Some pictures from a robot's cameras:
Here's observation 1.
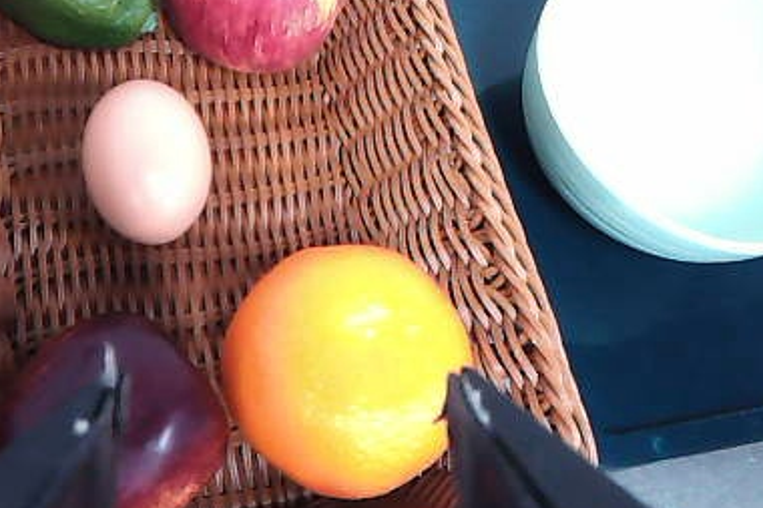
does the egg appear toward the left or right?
Left.
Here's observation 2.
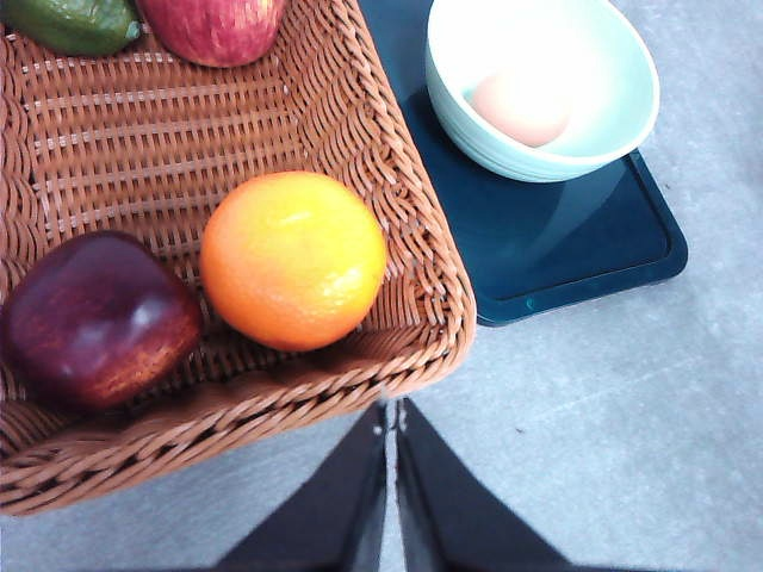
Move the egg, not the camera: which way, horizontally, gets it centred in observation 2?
Left.
